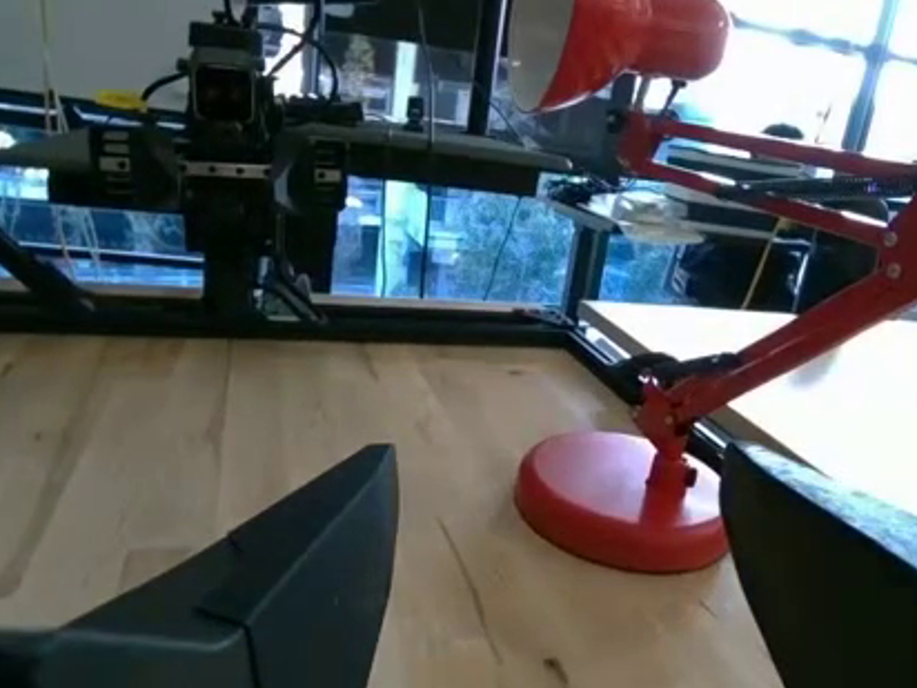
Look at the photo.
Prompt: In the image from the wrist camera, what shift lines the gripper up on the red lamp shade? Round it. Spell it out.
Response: five centimetres to the right; nine centimetres up

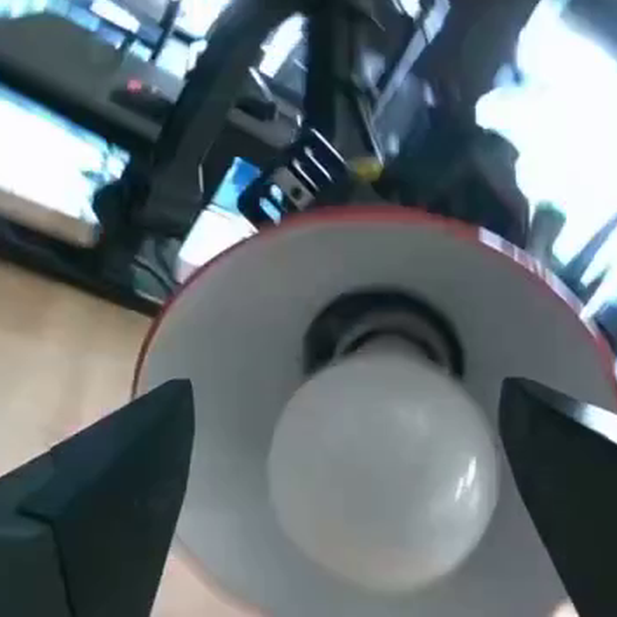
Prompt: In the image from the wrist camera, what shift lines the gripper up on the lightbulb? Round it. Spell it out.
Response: one centimetre to the right; two centimetres down

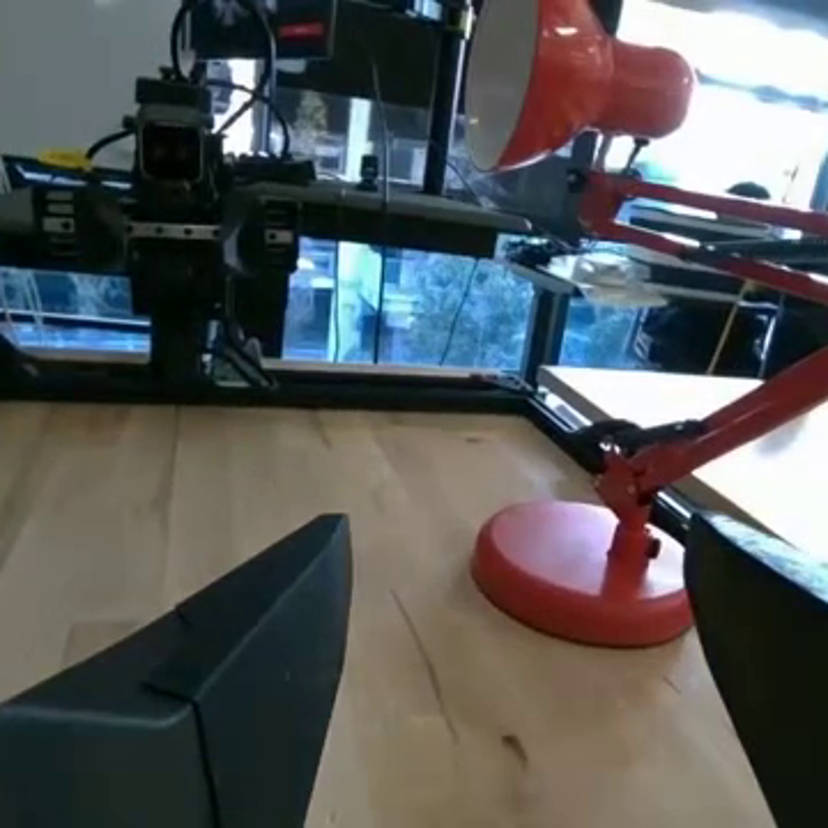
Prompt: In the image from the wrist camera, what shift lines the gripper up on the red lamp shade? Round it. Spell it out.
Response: five centimetres to the right; nine centimetres up

